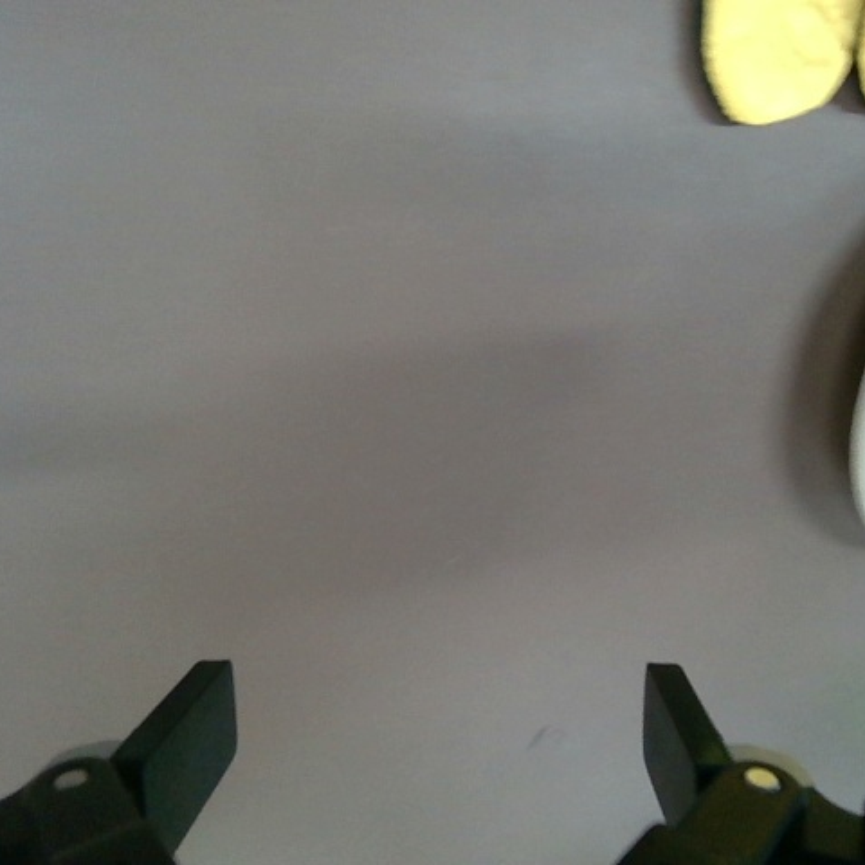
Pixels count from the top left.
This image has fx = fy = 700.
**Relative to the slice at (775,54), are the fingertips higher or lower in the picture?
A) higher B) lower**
B

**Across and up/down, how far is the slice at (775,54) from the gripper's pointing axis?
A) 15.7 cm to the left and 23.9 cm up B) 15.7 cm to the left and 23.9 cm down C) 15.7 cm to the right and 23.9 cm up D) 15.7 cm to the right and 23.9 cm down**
C

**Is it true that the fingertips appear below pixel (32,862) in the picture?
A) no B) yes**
A

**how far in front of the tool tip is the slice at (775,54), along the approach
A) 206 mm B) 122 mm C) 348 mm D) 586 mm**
A

